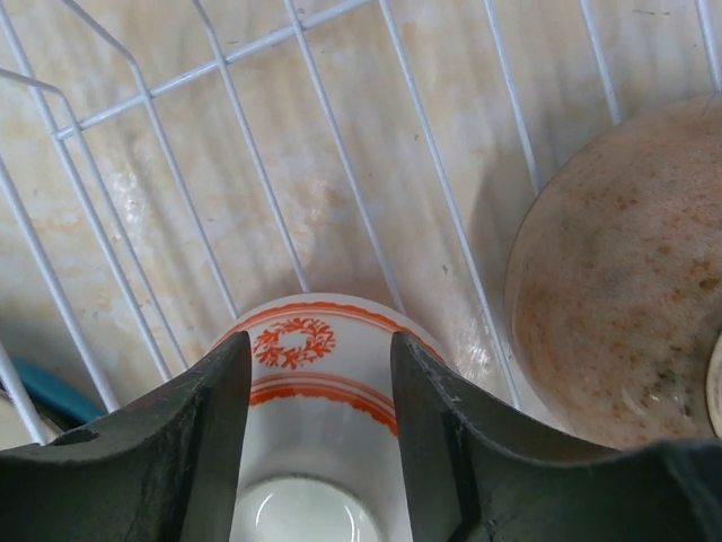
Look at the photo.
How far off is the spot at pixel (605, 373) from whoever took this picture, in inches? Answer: 5.3 in
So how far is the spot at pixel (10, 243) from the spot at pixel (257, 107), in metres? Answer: 0.132 m
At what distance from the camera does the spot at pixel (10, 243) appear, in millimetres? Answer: 214 mm
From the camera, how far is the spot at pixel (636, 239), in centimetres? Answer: 12.2 cm
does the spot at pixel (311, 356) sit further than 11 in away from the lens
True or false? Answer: false
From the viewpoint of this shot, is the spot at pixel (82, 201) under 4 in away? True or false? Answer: false
